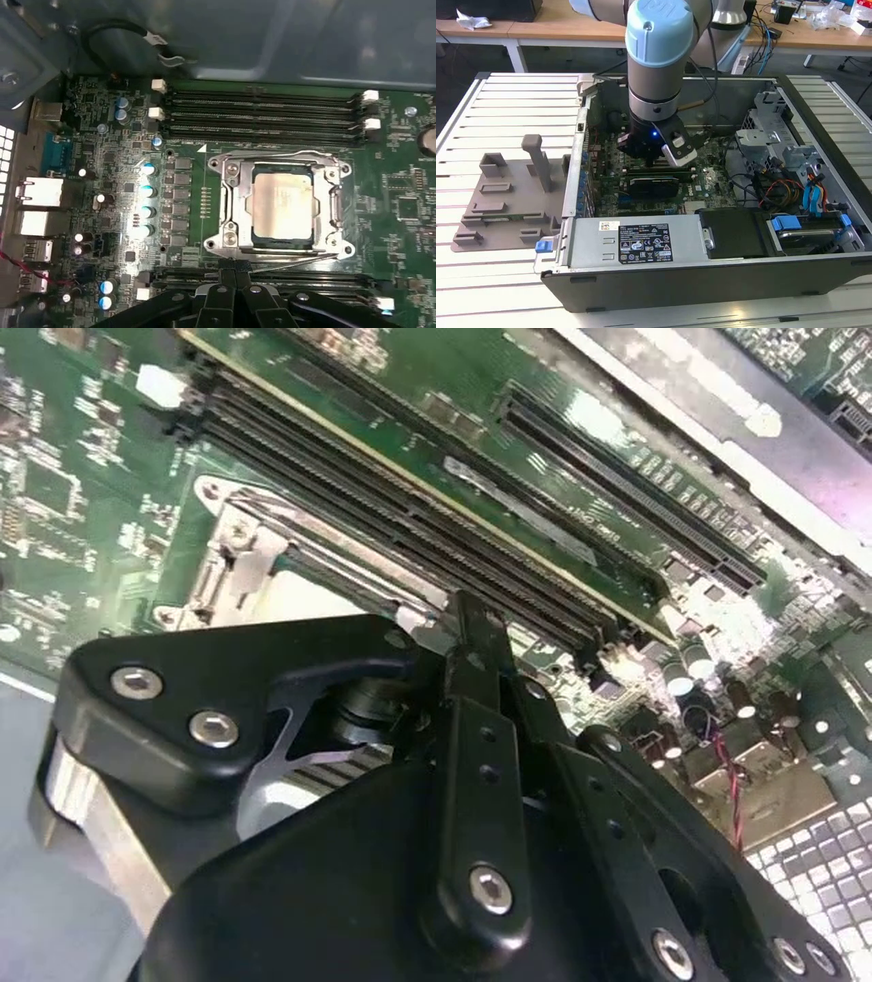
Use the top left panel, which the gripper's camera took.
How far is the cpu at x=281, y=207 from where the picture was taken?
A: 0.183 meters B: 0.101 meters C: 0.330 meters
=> A: 0.183 meters
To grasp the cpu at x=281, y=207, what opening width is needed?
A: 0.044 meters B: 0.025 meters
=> A: 0.044 meters
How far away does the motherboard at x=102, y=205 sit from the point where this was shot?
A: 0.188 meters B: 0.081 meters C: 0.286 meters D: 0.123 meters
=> A: 0.188 meters
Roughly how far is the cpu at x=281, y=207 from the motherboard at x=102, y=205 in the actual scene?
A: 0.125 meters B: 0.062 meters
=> A: 0.125 meters
